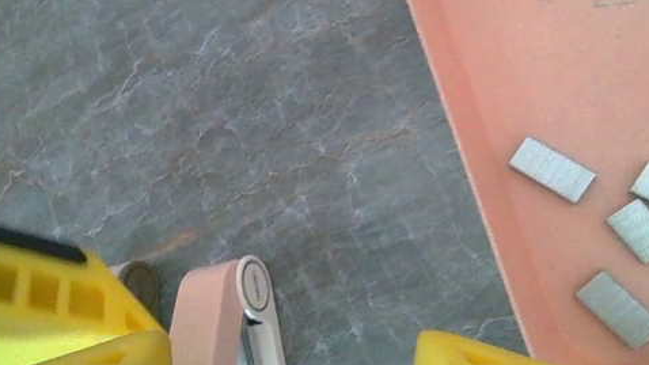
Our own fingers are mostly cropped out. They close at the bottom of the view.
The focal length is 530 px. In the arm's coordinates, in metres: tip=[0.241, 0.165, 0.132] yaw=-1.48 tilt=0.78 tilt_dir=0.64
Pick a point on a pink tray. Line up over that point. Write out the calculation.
Pink tray: pixel (568, 22)
Spot straight below the gripper: (441, 303)
Offset right in the image ≈ 0.051 m
Offset up in the image ≈ 0.101 m
Image right, in the arm's axes = (cos(yaw), sin(yaw)) = (cos(-1.48), sin(-1.48)) = (0.091, -0.996)
Image up, in the arm's axes = (-sin(yaw), cos(yaw)) = (0.996, 0.091)
Move = offset right × image right + offset up × image up = 0.051 × (0.091, -0.996) + 0.101 × (0.996, 0.091) = (0.105, -0.042) m
New position = tip + move = (0.241, 0.165) + (0.105, -0.042) = (0.346, 0.123) m
Length of the move = √(0.105² + (-0.042)²) = 0.113 m
Lined up to begin with (within 0.02 m)? 0.113 ≥ 0.02, so no
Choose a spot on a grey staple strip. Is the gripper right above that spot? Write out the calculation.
Grey staple strip: pixel (604, 296)
Spot straight below the gripper: (441, 303)
Offset right in the image ≈ 0.054 m
Offset up in the image ≈ 0.004 m
Image right, in the arm's axes = (cos(yaw), sin(yaw)) = (cos(-1.48), sin(-1.48)) = (0.091, -0.996)
Image up, in the arm's axes = (-sin(yaw), cos(yaw)) = (0.996, 0.091)
Move = offset right × image right + offset up × image up = 0.054 × (0.091, -0.996) + 0.004 × (0.996, 0.091) = (0.009, -0.053) m
New position = tip + move = (0.241, 0.165) + (0.009, -0.053) = (0.250, 0.112) m
Length of the move = √(0.009² + (-0.053)²) = 0.054 m
Lined up (within 0.02 m)? 0.054 ≥ 0.02, so no
